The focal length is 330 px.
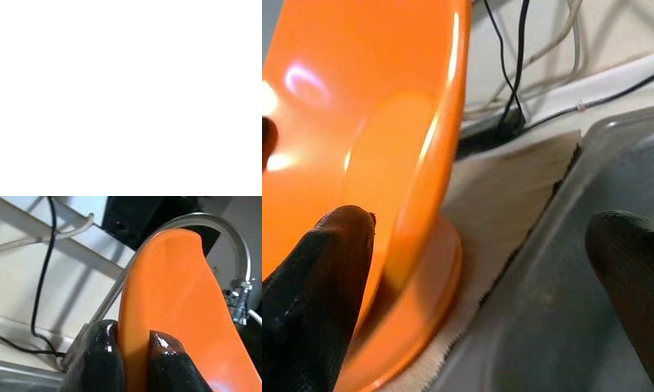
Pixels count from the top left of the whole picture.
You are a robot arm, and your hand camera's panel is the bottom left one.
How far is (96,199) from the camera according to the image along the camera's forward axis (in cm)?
45.4

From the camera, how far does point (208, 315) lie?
178 millimetres

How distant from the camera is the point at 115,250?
1.772 feet

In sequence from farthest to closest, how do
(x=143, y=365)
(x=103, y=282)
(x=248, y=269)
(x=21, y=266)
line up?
(x=103, y=282) > (x=21, y=266) > (x=248, y=269) > (x=143, y=365)

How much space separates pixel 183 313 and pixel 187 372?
88 millimetres

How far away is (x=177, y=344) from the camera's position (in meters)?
0.086

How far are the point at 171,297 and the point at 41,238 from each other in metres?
0.295

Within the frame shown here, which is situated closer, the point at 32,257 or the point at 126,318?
the point at 126,318

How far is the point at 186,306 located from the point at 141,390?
3.50 inches

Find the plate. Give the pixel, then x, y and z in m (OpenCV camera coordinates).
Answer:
(191, 302), at (0.030, 0.005, 0.166)

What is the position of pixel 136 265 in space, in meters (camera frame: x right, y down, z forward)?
(0.002, -0.009, 0.108)

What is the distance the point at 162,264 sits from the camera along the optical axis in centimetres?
14.1

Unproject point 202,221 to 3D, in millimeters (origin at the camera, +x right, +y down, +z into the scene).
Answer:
(97, -98, 464)

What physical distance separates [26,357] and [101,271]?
19.8 centimetres

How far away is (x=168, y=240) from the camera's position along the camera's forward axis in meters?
0.143

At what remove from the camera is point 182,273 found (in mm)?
157

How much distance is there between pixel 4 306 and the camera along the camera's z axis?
0.498 metres

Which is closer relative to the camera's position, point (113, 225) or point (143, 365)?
point (143, 365)
